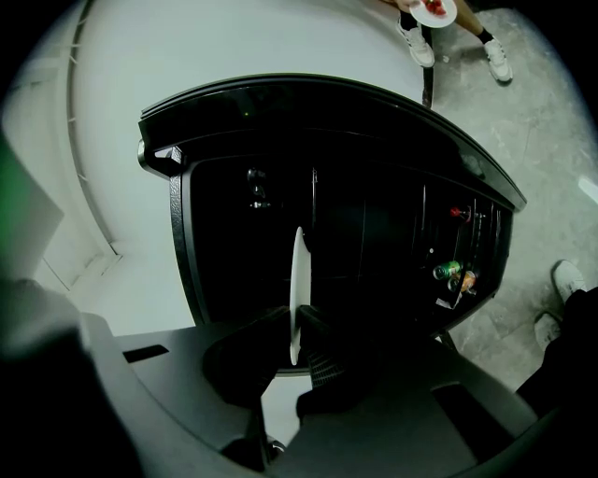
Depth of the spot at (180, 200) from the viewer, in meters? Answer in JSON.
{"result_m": 0.137}
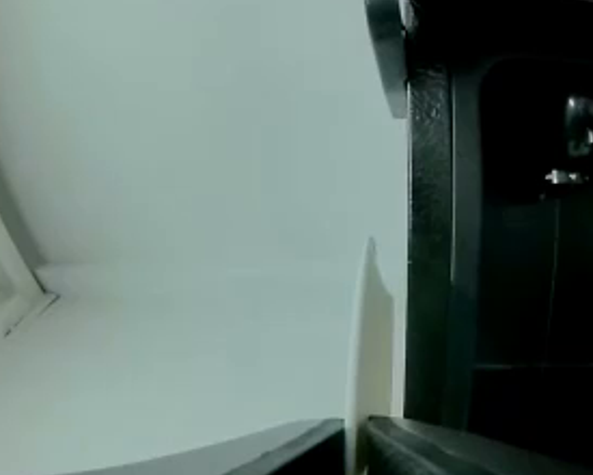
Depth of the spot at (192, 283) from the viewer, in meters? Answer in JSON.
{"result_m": 1.207}
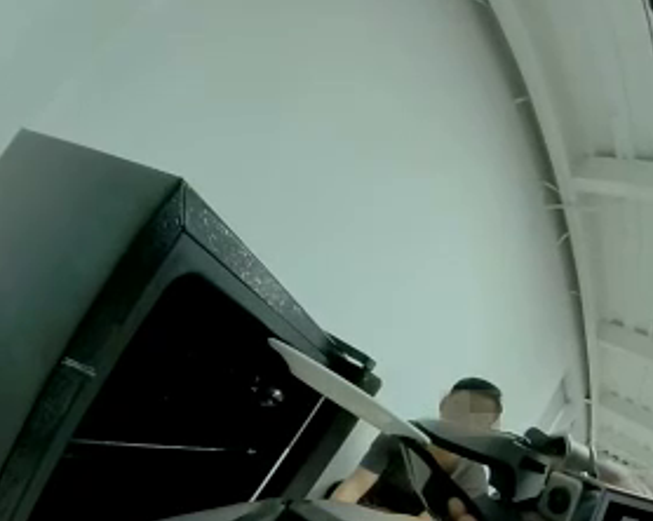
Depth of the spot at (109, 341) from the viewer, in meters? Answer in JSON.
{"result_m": 0.174}
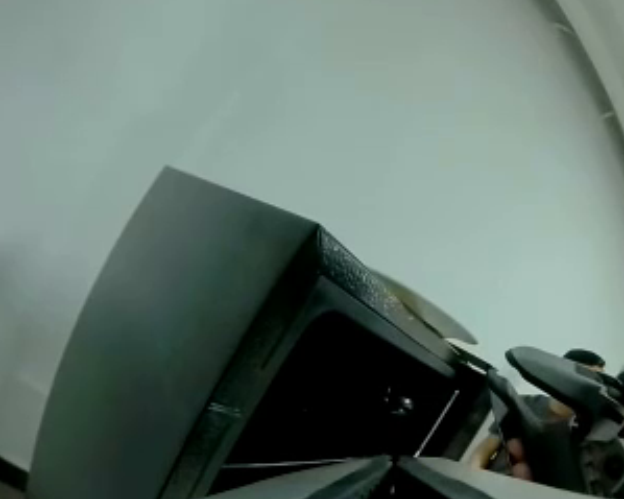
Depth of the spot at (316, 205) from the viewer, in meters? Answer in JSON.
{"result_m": 0.955}
